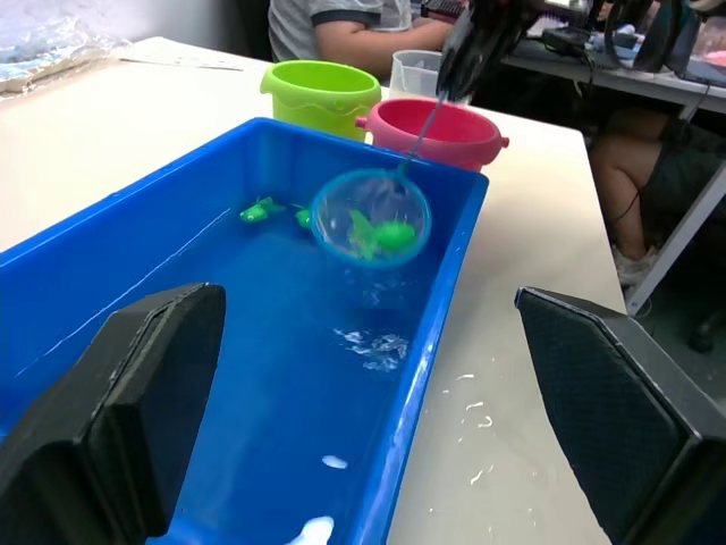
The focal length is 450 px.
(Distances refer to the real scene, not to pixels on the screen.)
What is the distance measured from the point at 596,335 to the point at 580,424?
16mm

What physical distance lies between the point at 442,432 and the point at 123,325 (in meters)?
0.186

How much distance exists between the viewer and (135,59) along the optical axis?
2.151 feet

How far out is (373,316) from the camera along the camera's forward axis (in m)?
0.268

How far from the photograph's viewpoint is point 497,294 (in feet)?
1.036

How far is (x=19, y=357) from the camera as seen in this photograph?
0.205 m

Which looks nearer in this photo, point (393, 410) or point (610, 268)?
point (393, 410)

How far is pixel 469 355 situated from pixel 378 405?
0.222 feet

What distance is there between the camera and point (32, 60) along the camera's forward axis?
542 mm

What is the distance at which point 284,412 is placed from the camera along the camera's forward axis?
0.211 m

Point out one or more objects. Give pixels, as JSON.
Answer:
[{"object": "clear cup", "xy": [414, 72]}]

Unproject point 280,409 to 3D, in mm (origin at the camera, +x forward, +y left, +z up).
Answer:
(212, 38, -65)

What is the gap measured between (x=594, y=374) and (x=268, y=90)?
0.378 metres

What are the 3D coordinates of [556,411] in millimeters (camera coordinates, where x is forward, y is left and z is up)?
(82, -36, -26)

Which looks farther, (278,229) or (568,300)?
(278,229)

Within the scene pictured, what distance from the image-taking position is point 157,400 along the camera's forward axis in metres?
0.061

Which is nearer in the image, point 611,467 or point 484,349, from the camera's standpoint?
point 611,467

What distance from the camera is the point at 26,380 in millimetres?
207
